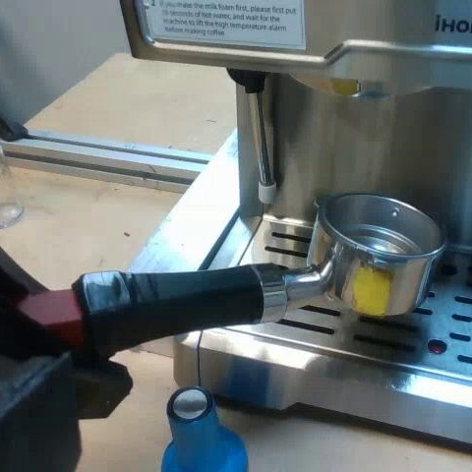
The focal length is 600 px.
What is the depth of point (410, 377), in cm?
34.3
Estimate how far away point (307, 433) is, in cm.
37.7
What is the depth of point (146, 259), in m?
0.43
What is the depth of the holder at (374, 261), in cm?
25.6
